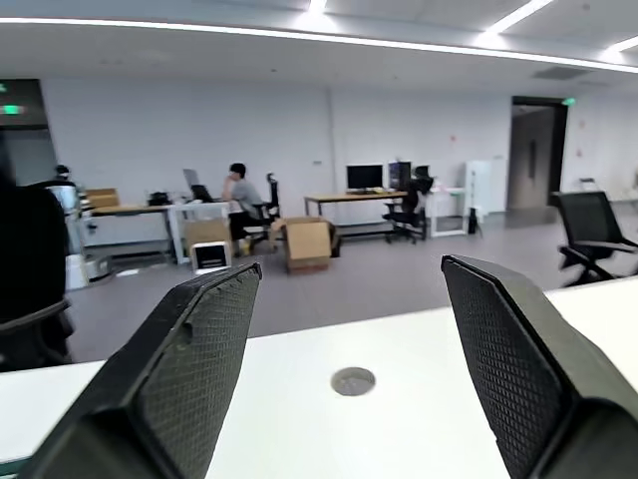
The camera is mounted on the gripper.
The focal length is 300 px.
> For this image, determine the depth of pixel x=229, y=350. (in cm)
8.0
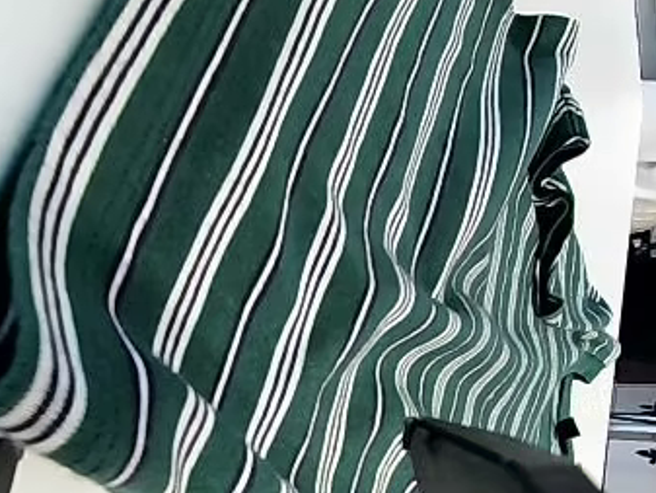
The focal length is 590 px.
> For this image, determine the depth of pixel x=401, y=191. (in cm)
20.7
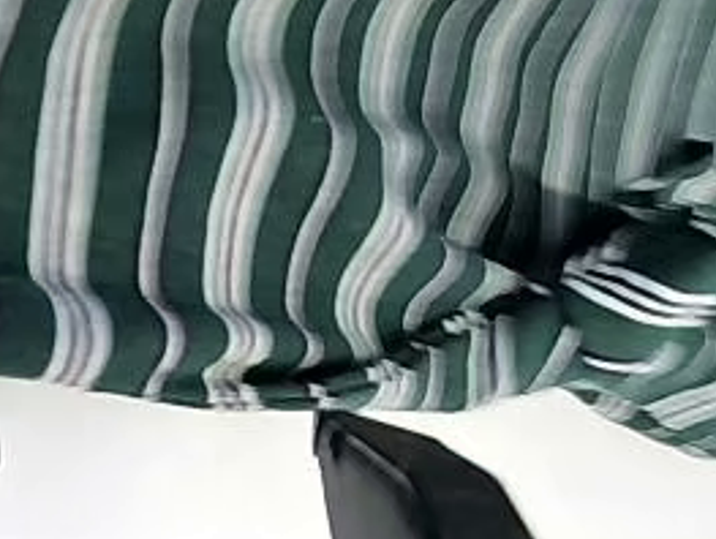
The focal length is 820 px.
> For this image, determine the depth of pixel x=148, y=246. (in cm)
14.7
